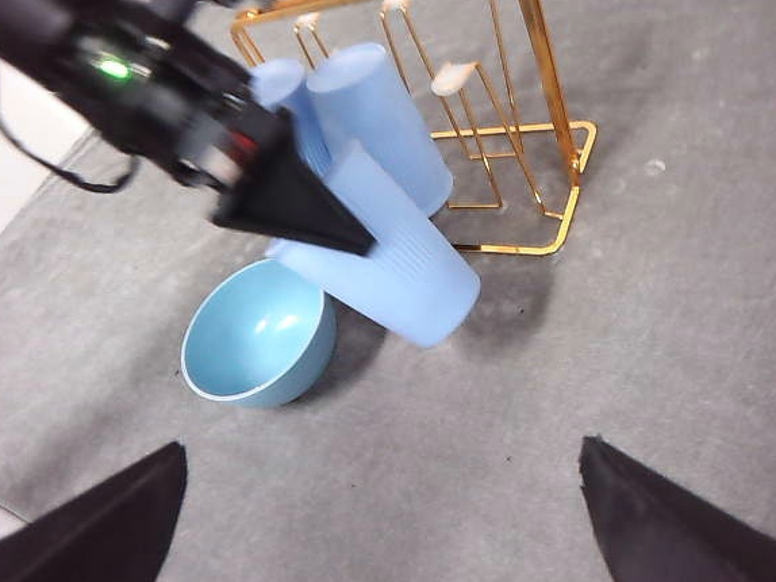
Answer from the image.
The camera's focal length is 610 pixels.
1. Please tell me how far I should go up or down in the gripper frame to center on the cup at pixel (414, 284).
The TCP, moving up or down in the gripper's own frame to center on the cup at pixel (414, 284), needs to go 2.7 centimeters down.
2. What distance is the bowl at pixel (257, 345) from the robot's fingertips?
approx 37.1 centimeters
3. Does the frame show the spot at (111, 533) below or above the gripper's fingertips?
In the frame, the spot at (111, 533) is below the gripper's fingertips.
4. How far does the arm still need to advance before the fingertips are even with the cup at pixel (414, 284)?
Close to 19.1 centimeters.
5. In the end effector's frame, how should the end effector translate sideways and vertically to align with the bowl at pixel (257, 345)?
Move the gripper 10.0 centimeters left and 12.5 centimeters down.
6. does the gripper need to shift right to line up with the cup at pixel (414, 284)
yes
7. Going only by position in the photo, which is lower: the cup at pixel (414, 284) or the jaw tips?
The jaw tips are lower in the photo.
